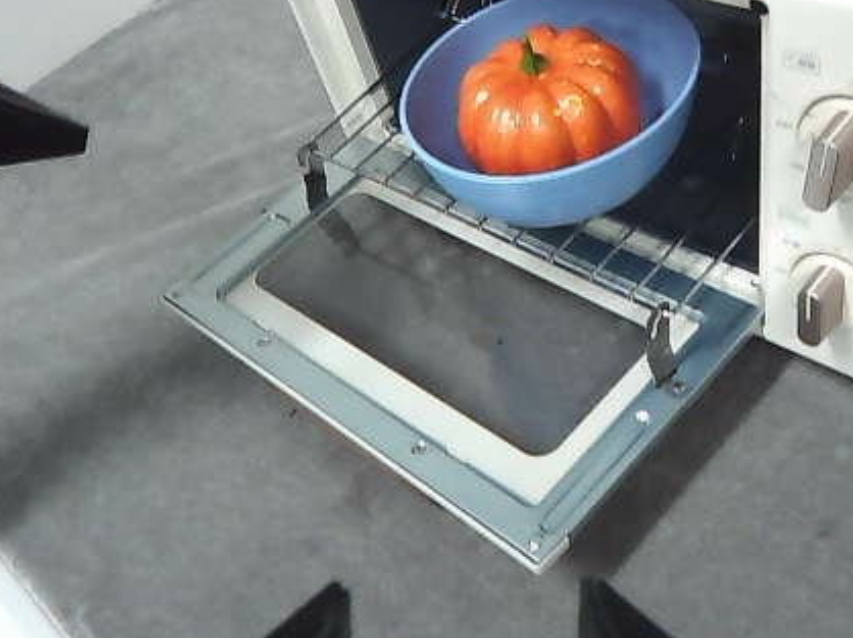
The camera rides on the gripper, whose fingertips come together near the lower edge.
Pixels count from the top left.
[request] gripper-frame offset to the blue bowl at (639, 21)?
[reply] right: 3.2 inches, up: 3.0 inches, forward: 13.5 inches
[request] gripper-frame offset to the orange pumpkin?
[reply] right: 1.5 inches, up: 1.8 inches, forward: 12.0 inches
